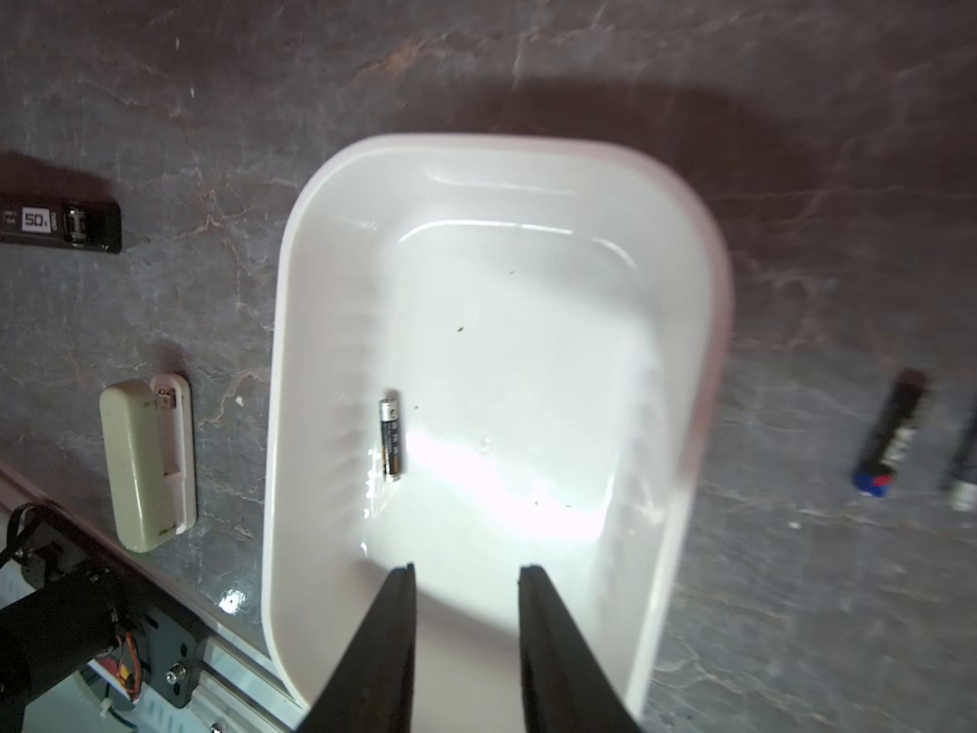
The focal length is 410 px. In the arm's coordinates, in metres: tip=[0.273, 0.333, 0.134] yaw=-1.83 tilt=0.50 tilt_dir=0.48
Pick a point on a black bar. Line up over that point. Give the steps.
Black bar: at (35, 220)
Going straight down, the gripper lands at: (544, 444)
Offset right in the image ~ -0.315 m
Offset up in the image ~ 0.113 m
Image right, in the arm's axes = (cos(yaw), sin(yaw)) = (cos(-1.83), sin(-1.83)) = (-0.256, -0.967)
Image up, in the arm's axes = (-sin(yaw), cos(yaw)) = (0.967, -0.256)
Move = offset right * image right + offset up * image up = -0.315 * (-0.256, -0.967) + 0.113 * (0.967, -0.256) = (0.190, 0.276) m
Goal = tip + move = (0.273, 0.333) + (0.190, 0.276) = (0.463, 0.609) m
Distance to move = sqrt(0.190**2 + 0.276**2) = 0.335 m
Lined up before moving (within 0.02 m)? 0.335 >= 0.02, so no
